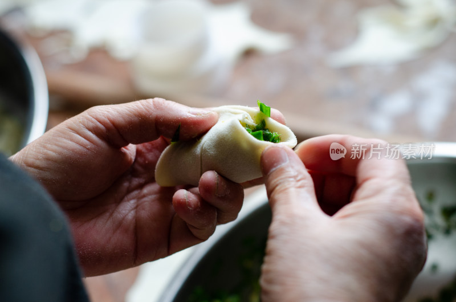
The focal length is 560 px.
**Find the distance between the white dough wrapper at (221, 149) and the camera. Give it in cm. Roughly is fine. Spell it out.**
Twenty-eight centimetres

**what is distance of the point at (435, 211) to the camera
Give it in cm. Roughly is fine. Spell it out.**
Thirty-eight centimetres

**What's the camera depth reading for the point at (94, 123)? Give it in cm. Roughly is fine. Spell it out.**
Thirty centimetres

**distance from camera to the point at (302, 214)? Give it in cm. Roughly is fine. Spell it out.**
Twenty-four centimetres

